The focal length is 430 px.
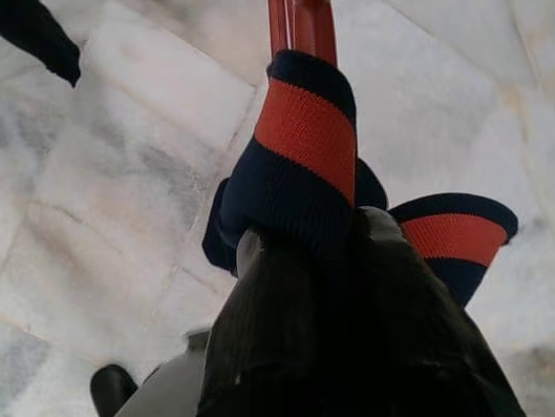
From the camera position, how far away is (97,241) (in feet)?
2.19

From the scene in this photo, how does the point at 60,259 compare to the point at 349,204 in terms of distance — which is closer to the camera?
the point at 349,204

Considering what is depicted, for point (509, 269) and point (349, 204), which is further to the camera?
point (509, 269)

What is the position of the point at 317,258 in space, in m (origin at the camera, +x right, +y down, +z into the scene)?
(0.007, 0.008, 0.073)

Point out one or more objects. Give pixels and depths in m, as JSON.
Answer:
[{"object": "navy-and-orange garment", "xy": [304, 149], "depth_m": 0.082}]

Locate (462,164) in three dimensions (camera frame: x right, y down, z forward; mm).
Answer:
(276, -67, 640)

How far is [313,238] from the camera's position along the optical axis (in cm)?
7.4

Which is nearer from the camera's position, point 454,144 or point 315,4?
point 315,4

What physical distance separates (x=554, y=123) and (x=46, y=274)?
819 mm

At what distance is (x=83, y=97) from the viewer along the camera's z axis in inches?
26.73

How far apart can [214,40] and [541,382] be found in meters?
0.72

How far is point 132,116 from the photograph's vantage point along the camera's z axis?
2.200 ft

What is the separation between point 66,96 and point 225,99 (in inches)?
10.72

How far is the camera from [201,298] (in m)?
0.65

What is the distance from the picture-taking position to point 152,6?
676 mm

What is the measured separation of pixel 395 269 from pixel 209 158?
610 millimetres

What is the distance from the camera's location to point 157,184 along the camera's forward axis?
0.66m

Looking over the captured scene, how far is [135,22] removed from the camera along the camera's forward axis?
0.68 meters
